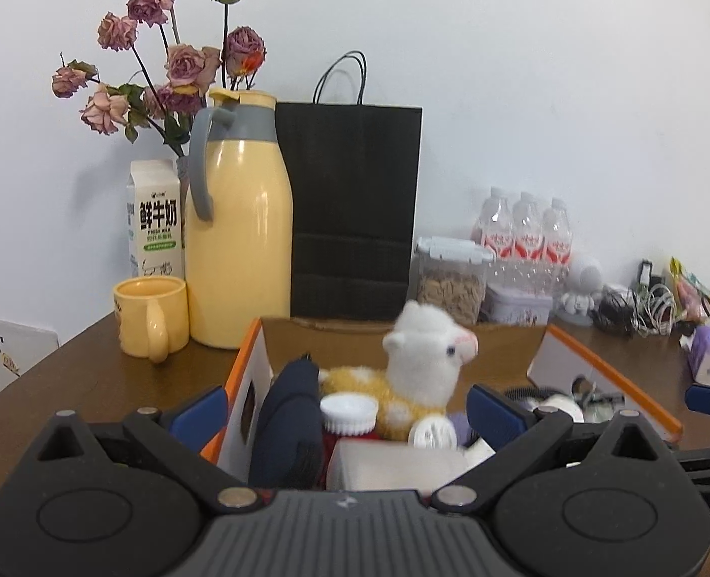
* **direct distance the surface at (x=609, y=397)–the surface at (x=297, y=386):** 253 mm
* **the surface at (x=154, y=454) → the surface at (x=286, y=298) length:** 417 mm
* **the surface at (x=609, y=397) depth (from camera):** 250 mm
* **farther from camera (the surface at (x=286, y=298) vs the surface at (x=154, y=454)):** the surface at (x=286, y=298)
